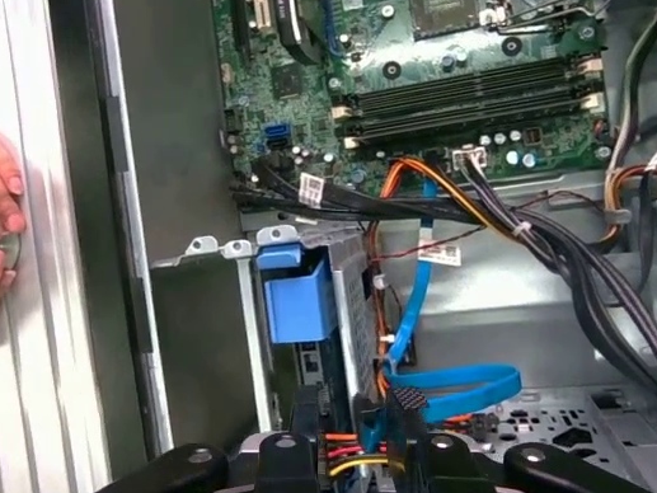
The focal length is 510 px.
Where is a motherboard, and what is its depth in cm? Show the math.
Location: (431, 32)
Endpoints: (219, 48), (602, 48)
Apparent size = 602 - 219 = 383 px
Physical size ≈ 25.0 cm
Depth = focal length * physical size / apparent size = 510 * 25.0 / 383 = 33.3 cm
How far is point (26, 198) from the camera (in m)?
0.430
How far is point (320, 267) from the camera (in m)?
0.210
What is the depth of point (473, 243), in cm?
34.0
